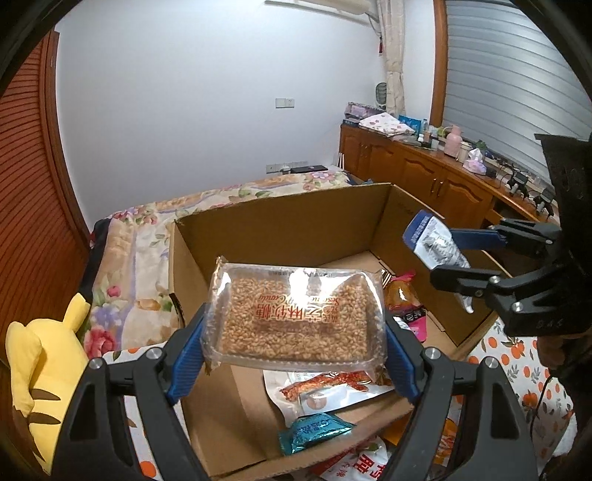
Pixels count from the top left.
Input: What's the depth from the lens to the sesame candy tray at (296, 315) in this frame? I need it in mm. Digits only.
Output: 100
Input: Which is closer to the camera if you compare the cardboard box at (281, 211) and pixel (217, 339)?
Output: pixel (217, 339)
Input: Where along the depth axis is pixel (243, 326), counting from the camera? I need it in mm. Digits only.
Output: 94
